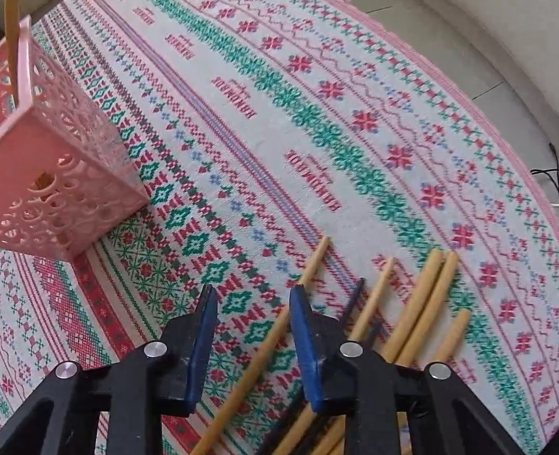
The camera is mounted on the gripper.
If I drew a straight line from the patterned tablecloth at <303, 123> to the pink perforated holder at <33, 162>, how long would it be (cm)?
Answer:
13.8
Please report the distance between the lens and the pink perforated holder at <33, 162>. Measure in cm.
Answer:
7.4
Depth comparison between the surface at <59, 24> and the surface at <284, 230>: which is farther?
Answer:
surface at <59, 24>
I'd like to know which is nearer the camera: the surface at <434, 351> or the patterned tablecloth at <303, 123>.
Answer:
surface at <434, 351>
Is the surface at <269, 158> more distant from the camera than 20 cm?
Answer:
No
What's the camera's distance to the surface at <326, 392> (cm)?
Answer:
6.8
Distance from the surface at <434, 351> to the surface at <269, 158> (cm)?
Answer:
13.9
